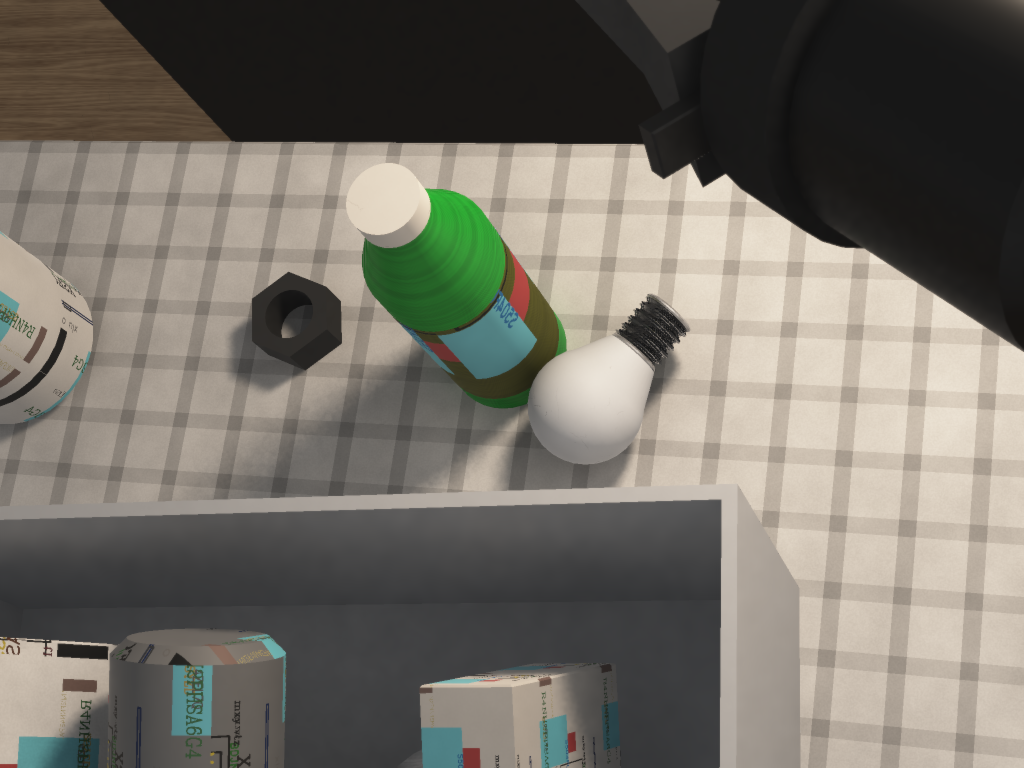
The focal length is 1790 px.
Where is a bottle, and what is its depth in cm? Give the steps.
Pixel: (453, 285)
Edge pixels: (403, 326), (499, 235)
Size in pixels = sqrt((499 - 403)**2 + (326 - 235)**2) = 132 px
Real size ~ 5.4 cm
Depth = focal length * real size / size in pixels = 1790 * 5.4 / 132 = 73.2 cm
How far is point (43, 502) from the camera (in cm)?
89.0
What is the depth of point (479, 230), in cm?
72.3
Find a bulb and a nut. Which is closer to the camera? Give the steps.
Bulb: at (603, 386), depth ~ 77.6 cm
Nut: at (279, 308), depth ~ 87.6 cm
Compare the depths: 77.6 < 87.6
Answer: bulb
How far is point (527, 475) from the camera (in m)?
0.82
